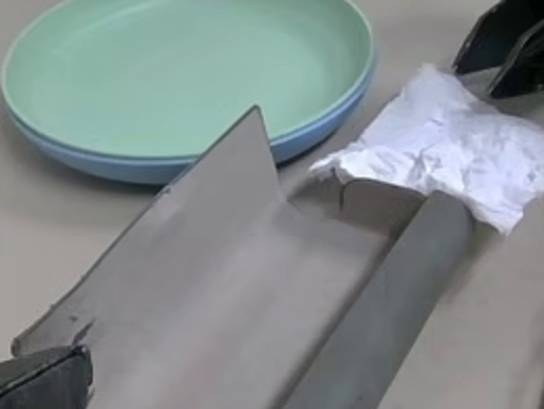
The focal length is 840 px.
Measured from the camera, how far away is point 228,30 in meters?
0.477

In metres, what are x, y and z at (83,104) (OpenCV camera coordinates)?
(-0.096, -0.050, 0.430)

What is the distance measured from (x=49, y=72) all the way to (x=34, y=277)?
0.147m

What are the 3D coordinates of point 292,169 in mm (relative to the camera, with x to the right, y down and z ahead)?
(9, -15, 379)

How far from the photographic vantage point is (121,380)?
278 millimetres

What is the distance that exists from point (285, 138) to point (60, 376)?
0.287 m

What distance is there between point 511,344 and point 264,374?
9.3 cm

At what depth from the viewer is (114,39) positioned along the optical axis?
479mm

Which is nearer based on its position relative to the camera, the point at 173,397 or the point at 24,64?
the point at 173,397

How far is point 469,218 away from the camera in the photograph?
1.051ft

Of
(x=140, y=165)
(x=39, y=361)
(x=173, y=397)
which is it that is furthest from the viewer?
(x=140, y=165)

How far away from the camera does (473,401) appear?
28.4cm

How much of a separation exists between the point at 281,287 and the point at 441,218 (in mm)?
66

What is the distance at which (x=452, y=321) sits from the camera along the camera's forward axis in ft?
1.029

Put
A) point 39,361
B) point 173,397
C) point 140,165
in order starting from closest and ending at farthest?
point 39,361 < point 173,397 < point 140,165

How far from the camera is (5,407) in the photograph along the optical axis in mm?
76

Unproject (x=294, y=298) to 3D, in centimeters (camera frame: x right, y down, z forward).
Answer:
(0.8, 3.6, 31.3)

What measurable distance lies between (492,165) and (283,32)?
0.171 m

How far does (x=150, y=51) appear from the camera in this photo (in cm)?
46.6

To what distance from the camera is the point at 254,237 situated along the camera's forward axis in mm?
335

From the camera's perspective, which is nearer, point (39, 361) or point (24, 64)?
point (39, 361)

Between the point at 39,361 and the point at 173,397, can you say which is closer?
the point at 39,361

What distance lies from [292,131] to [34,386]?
0.986 ft
